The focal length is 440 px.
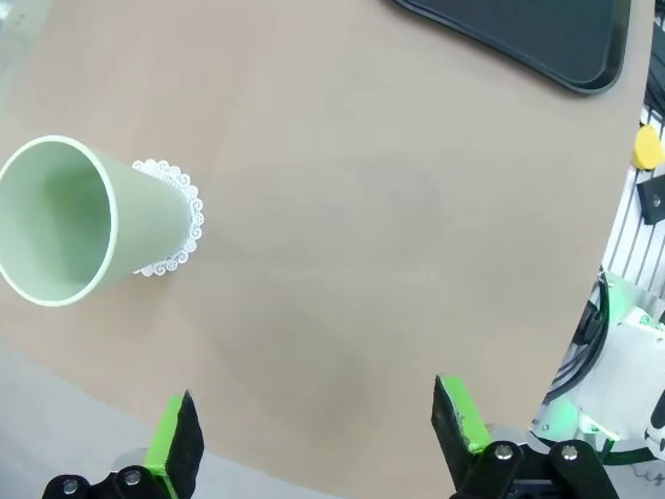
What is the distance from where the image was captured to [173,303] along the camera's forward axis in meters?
0.336

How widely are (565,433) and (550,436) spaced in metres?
0.021

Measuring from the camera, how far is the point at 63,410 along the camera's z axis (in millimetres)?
1160

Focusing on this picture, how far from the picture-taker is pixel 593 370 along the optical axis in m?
0.467

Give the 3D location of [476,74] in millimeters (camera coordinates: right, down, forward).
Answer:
(124, -150, 344)

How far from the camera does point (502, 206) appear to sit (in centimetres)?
35.0

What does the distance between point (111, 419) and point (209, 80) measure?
122.1cm

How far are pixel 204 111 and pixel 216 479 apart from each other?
3.444 ft

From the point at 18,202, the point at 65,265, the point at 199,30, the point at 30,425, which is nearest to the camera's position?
the point at 18,202

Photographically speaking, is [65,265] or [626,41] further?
[626,41]

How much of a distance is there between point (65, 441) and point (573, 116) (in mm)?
1568

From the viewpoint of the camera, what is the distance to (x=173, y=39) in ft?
1.074

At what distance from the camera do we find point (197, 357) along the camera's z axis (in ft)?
1.114

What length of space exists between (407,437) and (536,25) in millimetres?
391

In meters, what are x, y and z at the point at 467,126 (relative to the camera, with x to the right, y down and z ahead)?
(0.113, -0.103, 0.345)

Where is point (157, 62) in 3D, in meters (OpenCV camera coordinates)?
(-0.147, -0.159, 0.327)

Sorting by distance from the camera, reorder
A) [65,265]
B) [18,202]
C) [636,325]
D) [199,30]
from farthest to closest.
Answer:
[636,325], [199,30], [65,265], [18,202]

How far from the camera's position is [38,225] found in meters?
0.215

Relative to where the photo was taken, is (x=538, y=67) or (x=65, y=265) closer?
(x=65, y=265)

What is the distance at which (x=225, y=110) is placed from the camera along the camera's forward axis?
1.092ft

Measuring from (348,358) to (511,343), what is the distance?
5.67 inches

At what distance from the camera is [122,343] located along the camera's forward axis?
0.335 metres

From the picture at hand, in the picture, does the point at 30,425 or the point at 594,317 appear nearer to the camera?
the point at 594,317
